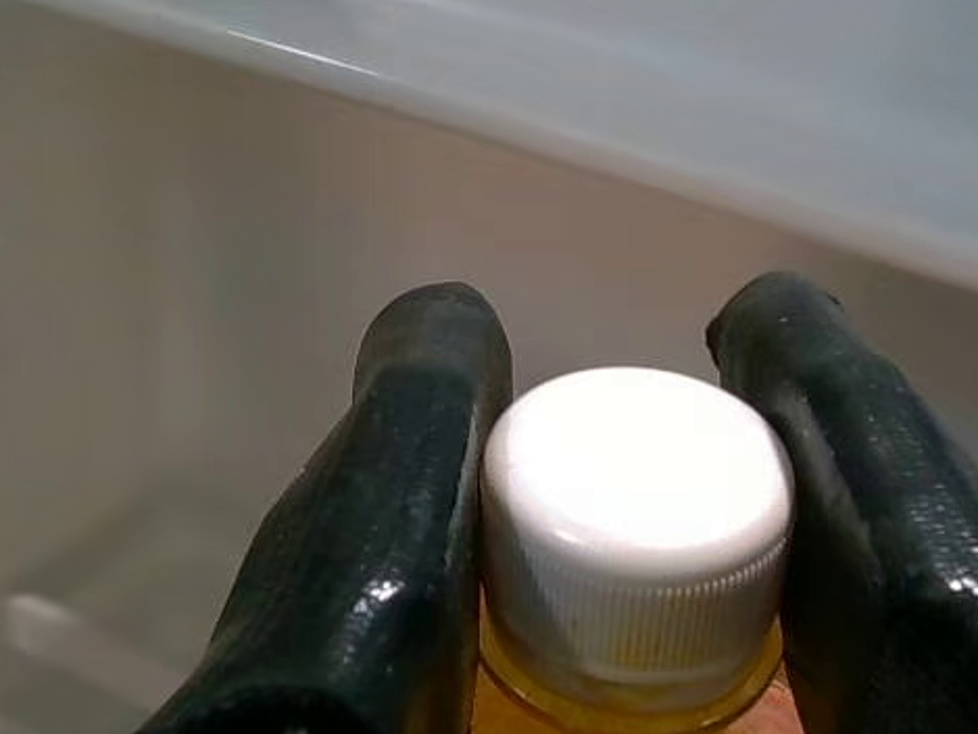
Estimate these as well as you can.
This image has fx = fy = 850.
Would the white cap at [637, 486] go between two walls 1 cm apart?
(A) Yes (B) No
B

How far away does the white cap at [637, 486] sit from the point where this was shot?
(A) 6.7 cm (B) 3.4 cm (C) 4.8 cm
A

